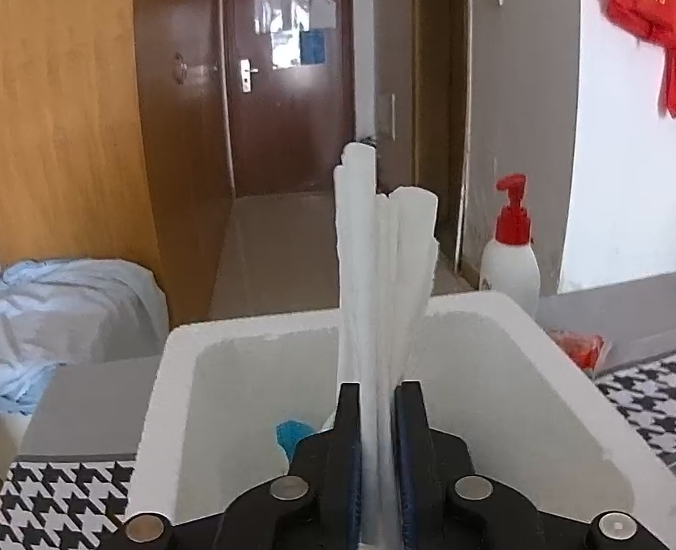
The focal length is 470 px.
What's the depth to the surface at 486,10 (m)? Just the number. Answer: 1.64
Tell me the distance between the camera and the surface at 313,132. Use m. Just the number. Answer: 3.67
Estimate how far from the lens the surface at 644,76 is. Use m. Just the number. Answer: 1.18
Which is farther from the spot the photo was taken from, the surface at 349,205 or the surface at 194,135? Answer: surface at 194,135
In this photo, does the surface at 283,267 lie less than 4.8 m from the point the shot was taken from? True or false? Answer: True.
